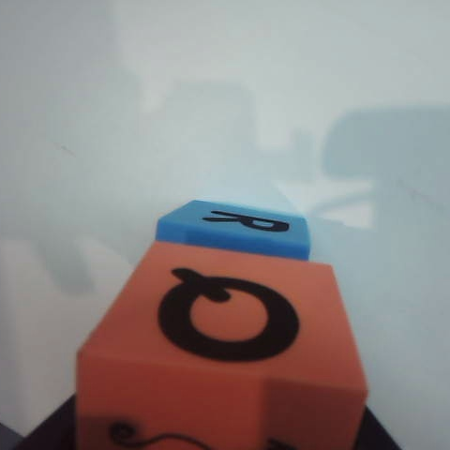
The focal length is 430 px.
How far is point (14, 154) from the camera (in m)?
0.19
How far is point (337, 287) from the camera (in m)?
0.11
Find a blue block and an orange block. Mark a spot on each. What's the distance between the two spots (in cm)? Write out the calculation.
Blue block: at (236, 231), depth ≈ 13.8 cm
Orange block: at (223, 347), depth ≈ 7.8 cm
Difference in the image plane ≈ 2.0 cm
Depth difference = 13.8 - 7.8 = 6.0 cm
Straight-line distance = √(difference in the image plane² + depth difference²) = √(2.0² + 6.0²) = 6.3 cm
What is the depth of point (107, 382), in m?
0.07
